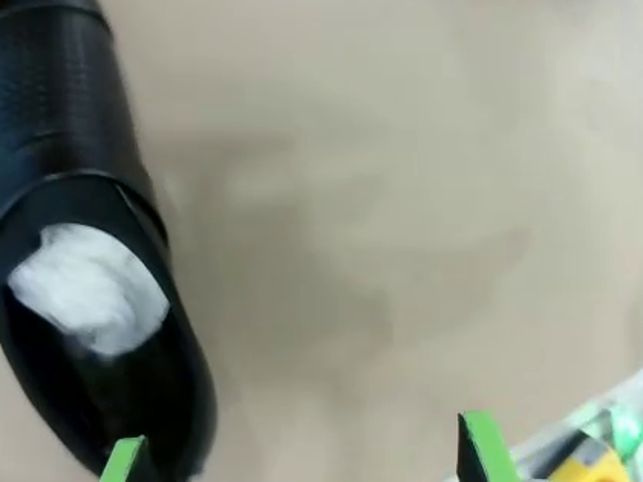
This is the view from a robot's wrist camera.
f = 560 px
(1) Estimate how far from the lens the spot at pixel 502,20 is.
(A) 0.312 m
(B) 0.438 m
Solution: A
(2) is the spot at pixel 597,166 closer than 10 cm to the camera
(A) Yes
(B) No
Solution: B
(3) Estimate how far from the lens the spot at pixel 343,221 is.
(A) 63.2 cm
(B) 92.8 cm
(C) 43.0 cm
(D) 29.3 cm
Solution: D
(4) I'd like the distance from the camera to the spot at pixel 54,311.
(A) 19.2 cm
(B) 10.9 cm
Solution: A
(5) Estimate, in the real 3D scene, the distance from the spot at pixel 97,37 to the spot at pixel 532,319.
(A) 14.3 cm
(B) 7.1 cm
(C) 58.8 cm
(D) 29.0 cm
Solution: D
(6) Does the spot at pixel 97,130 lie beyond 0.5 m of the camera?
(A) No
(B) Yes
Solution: A
